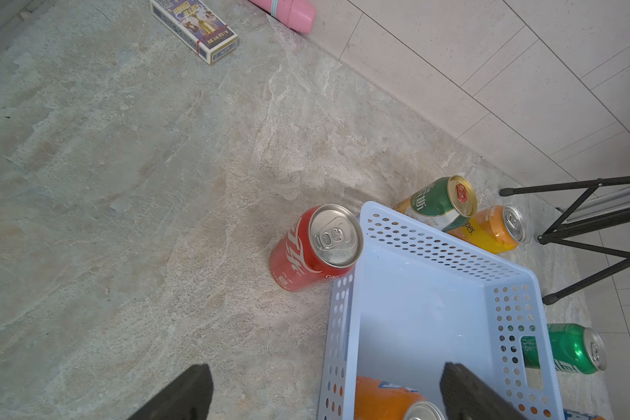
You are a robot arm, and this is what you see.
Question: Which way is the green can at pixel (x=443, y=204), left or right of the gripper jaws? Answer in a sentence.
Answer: With the gripper as reference, the green can at pixel (x=443, y=204) sits to the right.

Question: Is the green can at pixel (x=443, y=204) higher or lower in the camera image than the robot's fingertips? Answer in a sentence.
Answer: In the camera image, the green can at pixel (x=443, y=204) appears higher than the robot's fingertips.

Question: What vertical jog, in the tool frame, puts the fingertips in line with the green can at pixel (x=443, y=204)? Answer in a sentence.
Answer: The up/down offset of the green can at pixel (x=443, y=204) from the tool axis, in the tool frame, is 2.4 centimetres down.

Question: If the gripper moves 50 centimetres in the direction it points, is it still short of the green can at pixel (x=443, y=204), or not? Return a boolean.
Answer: false

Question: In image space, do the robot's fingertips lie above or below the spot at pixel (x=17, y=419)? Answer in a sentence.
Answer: The robot's fingertips appear above the spot at pixel (x=17, y=419) in the picture.

